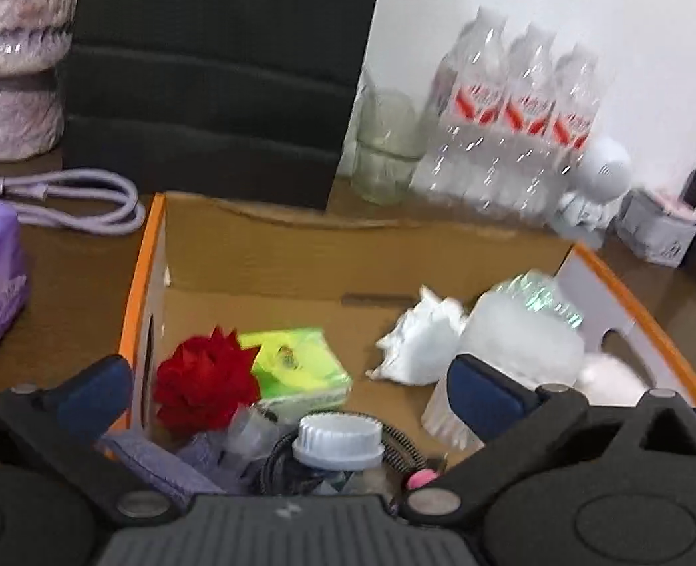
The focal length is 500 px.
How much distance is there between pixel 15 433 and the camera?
0.072 metres

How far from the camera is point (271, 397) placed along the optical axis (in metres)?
0.247

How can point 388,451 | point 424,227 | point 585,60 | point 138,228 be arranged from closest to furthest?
point 388,451, point 424,227, point 138,228, point 585,60

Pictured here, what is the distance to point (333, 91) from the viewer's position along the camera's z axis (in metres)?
0.401

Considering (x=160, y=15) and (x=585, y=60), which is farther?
(x=585, y=60)

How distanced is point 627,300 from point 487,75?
0.277 m

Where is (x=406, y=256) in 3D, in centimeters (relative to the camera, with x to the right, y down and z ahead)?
(4.1, -1.9, 35.2)

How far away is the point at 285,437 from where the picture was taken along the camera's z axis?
8.59 inches

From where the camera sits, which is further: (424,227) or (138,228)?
(138,228)

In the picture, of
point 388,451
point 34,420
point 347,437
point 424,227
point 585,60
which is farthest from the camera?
point 585,60

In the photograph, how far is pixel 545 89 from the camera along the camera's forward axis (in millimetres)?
493

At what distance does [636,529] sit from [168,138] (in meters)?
0.429

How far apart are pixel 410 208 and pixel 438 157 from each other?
0.211 feet

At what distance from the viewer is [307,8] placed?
0.359 metres

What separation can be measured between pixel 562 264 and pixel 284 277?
233 millimetres

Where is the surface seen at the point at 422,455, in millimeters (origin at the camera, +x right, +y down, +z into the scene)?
(43, 96, 264)

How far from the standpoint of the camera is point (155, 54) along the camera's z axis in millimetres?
360

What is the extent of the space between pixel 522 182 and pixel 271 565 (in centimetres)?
57.4

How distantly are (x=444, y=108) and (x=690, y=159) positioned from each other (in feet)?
1.444

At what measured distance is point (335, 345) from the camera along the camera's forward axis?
0.326 metres

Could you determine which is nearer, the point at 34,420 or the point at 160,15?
the point at 34,420

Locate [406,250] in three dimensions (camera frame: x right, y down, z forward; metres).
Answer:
(0.042, -0.022, 0.349)

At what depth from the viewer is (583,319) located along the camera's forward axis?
0.372 m
